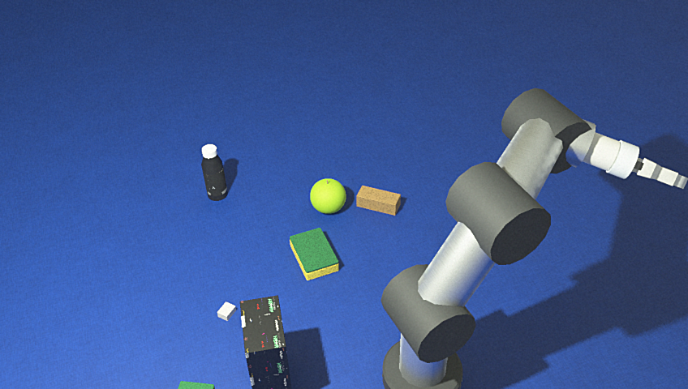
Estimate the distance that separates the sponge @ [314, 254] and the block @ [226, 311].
0.20 m
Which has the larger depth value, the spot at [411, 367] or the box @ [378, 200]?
the box @ [378, 200]
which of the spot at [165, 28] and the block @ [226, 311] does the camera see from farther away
the spot at [165, 28]
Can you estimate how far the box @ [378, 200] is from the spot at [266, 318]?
0.47 m
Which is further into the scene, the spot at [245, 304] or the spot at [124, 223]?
the spot at [124, 223]
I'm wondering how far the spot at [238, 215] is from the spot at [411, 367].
0.56 m
